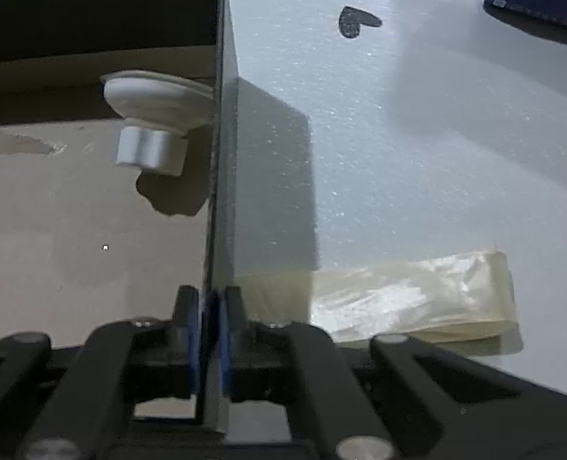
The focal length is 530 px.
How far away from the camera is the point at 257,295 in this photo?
8.46 inches

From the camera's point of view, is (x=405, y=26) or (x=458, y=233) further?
(x=405, y=26)

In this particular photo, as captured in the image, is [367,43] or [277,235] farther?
[367,43]

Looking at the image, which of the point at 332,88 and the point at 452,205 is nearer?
the point at 452,205

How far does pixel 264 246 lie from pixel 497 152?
12.2 cm

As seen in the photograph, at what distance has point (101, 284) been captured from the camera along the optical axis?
0.217 meters

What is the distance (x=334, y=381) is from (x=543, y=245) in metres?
0.186

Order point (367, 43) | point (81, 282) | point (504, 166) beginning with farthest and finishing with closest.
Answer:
1. point (367, 43)
2. point (504, 166)
3. point (81, 282)

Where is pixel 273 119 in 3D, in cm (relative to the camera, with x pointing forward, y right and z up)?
(25.2, -0.4, 5.3)

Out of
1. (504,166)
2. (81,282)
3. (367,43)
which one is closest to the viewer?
(81,282)

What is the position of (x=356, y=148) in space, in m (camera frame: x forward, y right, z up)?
(0.245, 0.034, 0.037)

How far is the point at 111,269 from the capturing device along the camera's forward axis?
0.219m

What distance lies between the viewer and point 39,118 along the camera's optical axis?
251 millimetres

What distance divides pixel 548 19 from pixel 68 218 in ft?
0.934

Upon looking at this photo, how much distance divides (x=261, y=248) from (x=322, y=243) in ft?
0.085

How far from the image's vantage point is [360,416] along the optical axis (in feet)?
0.217

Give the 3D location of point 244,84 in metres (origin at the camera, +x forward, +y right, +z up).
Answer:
(0.261, -0.019, 0.073)

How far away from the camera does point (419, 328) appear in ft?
0.640

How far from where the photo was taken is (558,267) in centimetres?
21.9

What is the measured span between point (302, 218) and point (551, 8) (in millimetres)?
191

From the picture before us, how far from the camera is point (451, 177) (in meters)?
0.238

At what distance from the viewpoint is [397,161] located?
0.242 m

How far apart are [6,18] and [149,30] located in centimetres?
7.1
